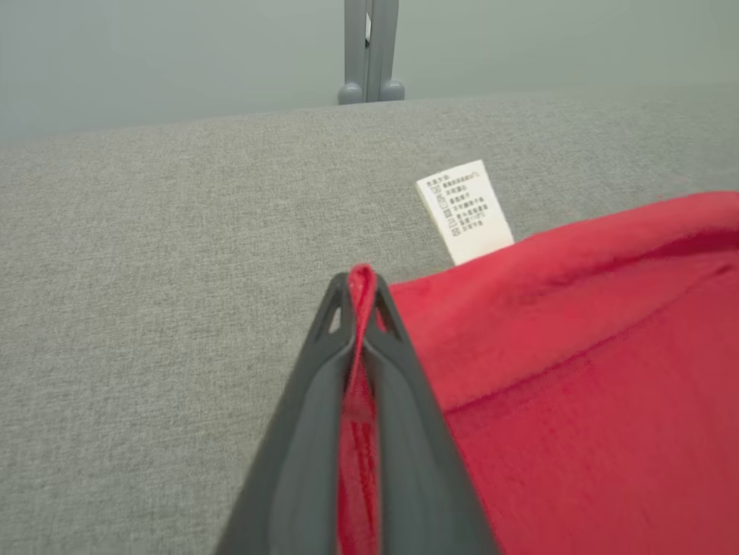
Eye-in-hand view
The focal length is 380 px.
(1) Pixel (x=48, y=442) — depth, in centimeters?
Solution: 13.2 cm.
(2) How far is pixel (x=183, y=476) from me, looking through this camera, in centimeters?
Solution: 13.0 cm.
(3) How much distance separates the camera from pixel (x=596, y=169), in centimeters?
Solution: 24.9 cm.
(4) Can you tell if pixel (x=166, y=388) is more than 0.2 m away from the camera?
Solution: No.
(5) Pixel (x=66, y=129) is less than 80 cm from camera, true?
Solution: Yes.
